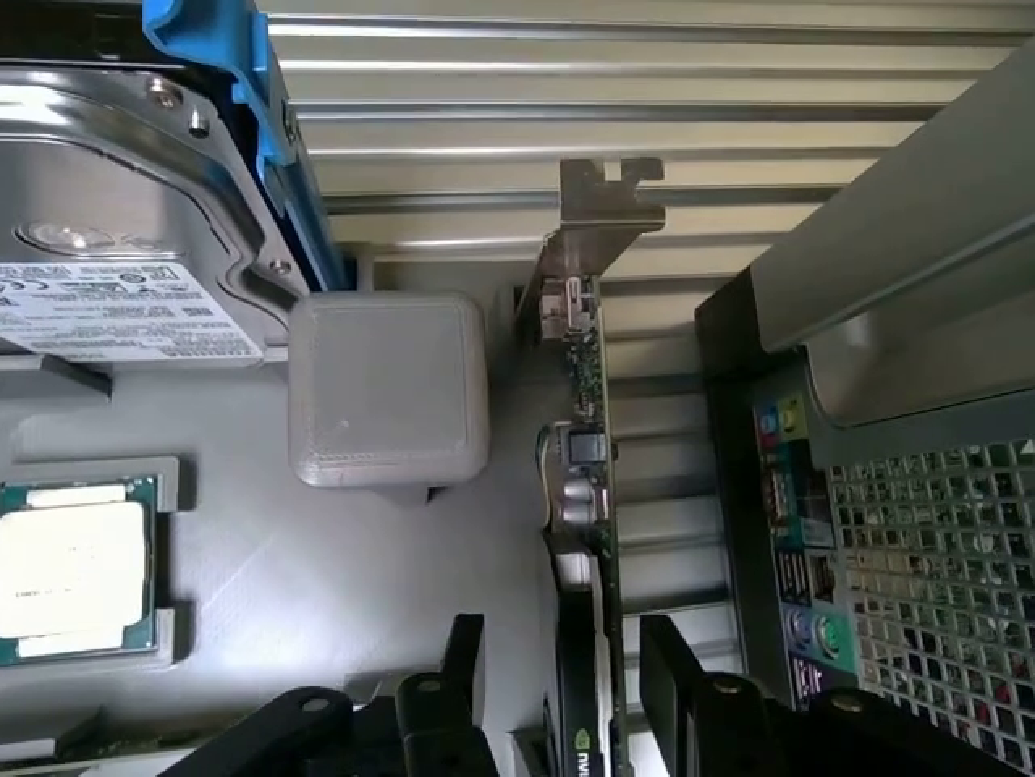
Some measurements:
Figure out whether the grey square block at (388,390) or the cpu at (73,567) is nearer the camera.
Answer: grey square block
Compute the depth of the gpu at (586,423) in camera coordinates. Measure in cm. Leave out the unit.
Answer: 16.2
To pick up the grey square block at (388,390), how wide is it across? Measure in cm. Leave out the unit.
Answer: 2.8
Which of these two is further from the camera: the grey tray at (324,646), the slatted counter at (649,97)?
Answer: slatted counter
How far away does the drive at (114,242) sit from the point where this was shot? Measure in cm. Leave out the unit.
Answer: 12.0
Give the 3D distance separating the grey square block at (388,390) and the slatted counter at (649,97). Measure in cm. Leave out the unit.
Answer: 23.9
